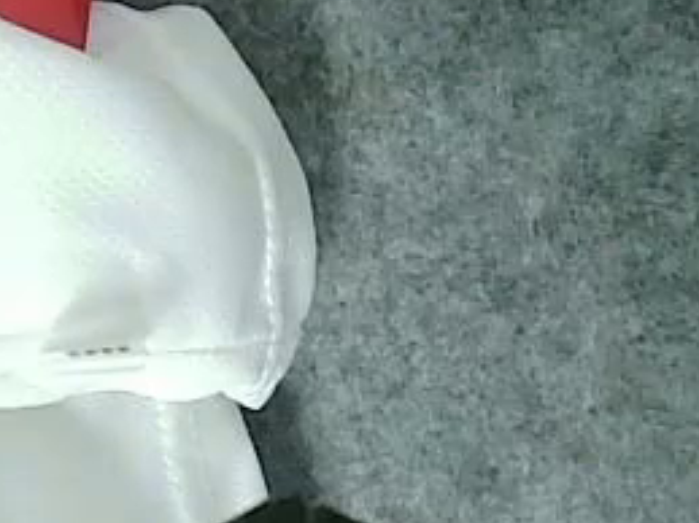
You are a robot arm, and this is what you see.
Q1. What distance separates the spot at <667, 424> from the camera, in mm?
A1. The distance between the lens and the spot at <667, 424> is 230 mm.

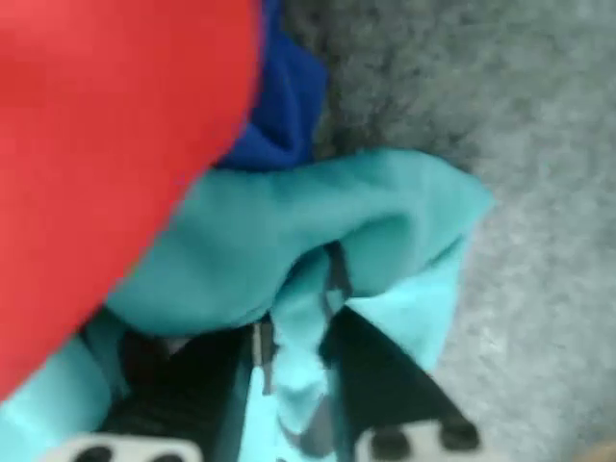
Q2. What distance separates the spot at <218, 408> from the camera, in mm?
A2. The distance between the lens and the spot at <218, 408> is 84 mm.

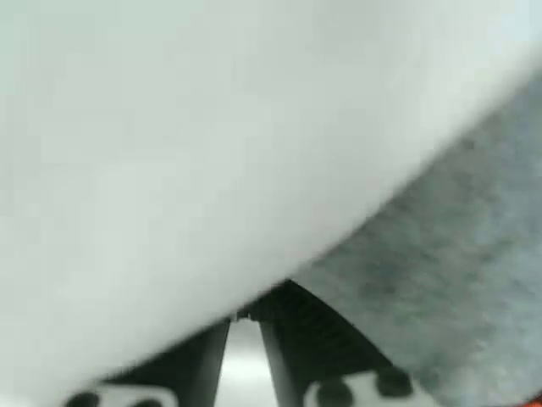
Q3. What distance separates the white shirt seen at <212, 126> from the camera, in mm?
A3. The distance between the lens and the white shirt seen at <212, 126> is 97 mm.

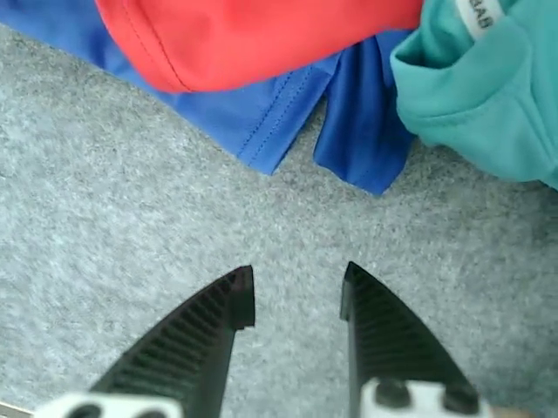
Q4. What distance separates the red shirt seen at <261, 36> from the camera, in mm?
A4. The distance between the lens and the red shirt seen at <261, 36> is 133 mm.

